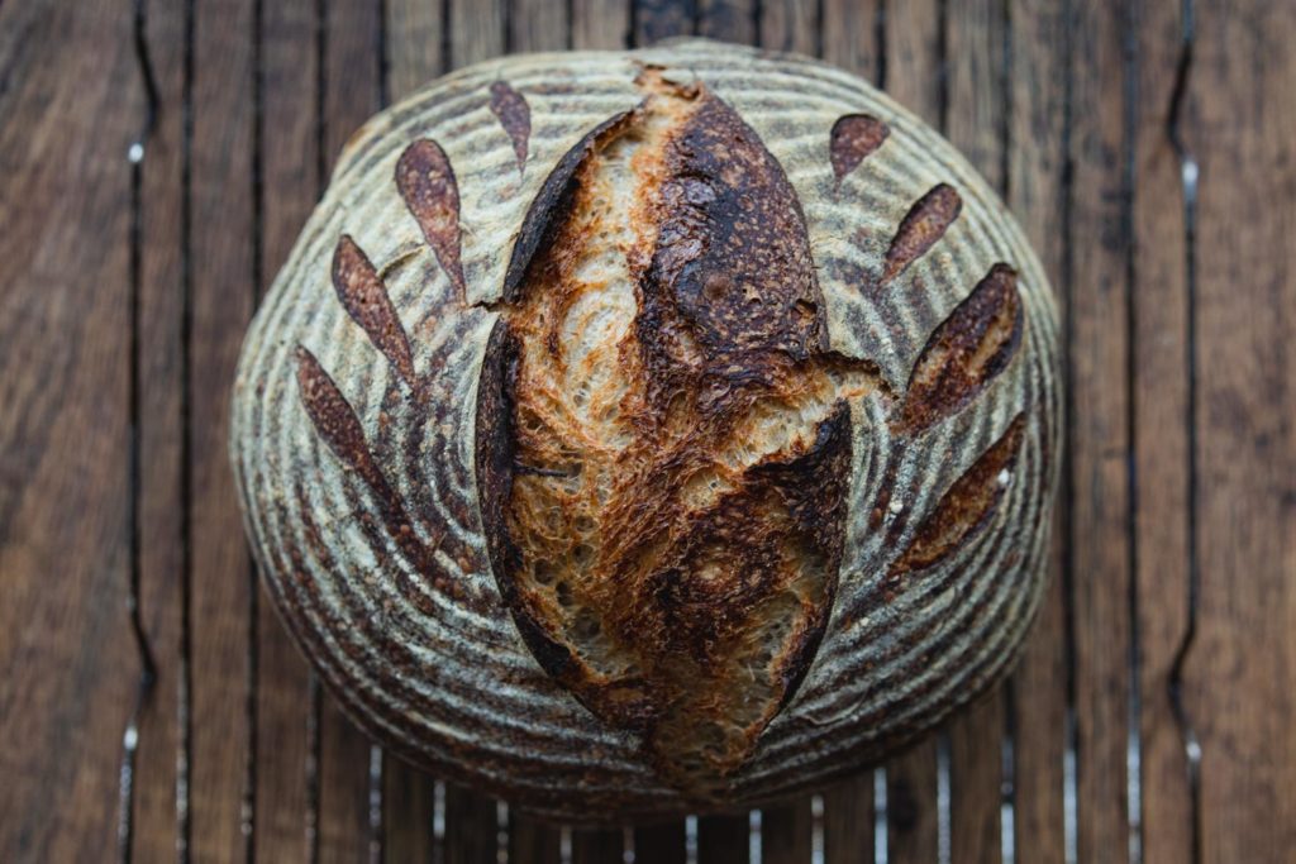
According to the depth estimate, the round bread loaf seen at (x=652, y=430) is 48.3 cm from the camera.
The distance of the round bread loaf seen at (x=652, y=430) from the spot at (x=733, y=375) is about 2.5 cm.
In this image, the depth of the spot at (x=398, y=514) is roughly 51.6 cm.
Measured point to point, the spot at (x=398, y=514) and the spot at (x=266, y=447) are 5.0 cm apart.
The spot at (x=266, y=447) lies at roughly 53.9 cm from the camera.
